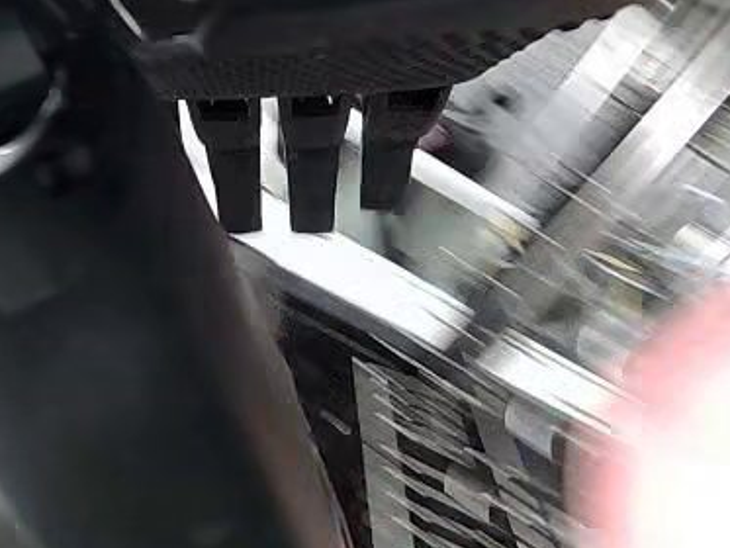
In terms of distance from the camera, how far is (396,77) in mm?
83

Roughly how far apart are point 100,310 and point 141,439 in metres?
0.016

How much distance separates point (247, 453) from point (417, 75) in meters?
0.054

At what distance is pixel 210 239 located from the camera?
6.0 cm

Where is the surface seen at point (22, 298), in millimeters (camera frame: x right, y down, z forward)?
(-28, 2, 45)

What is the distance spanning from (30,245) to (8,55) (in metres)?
0.015

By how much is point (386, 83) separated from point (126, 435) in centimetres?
5.8

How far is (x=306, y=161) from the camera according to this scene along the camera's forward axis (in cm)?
15.3

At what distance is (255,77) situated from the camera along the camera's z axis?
0.078m

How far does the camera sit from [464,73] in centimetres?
8.1

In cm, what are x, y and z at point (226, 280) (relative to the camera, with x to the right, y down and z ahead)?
(-1.5, 0.1, 6.3)

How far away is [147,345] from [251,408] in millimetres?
17

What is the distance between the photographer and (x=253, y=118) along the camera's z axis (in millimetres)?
128

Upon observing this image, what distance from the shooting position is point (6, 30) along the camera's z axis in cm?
4.2

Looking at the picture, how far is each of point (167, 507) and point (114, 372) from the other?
0.020 metres

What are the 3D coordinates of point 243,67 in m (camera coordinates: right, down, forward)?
(-0.016, -0.027, 0.074)

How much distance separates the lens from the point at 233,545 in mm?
71

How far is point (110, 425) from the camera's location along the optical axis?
55 millimetres
